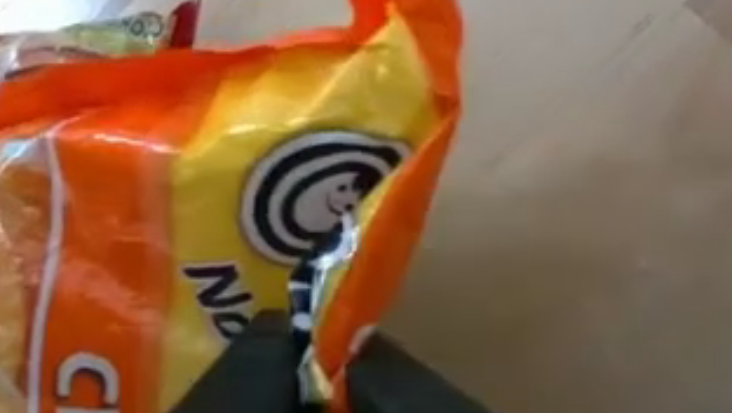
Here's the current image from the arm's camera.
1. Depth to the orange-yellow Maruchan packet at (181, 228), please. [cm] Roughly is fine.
10
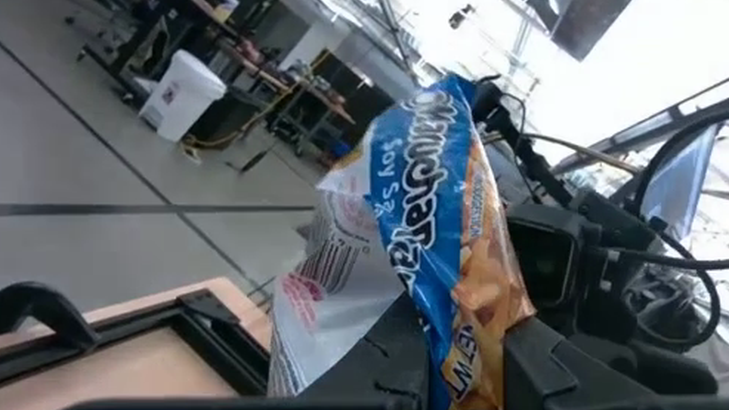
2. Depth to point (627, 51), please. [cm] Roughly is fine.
355
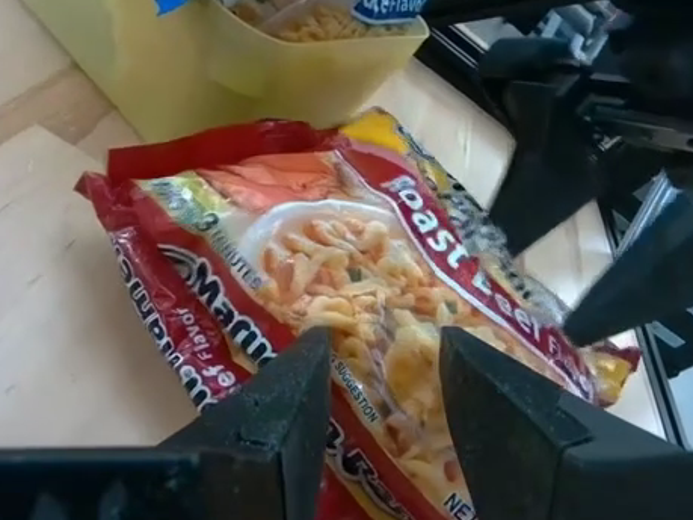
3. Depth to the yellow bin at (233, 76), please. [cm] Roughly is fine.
15
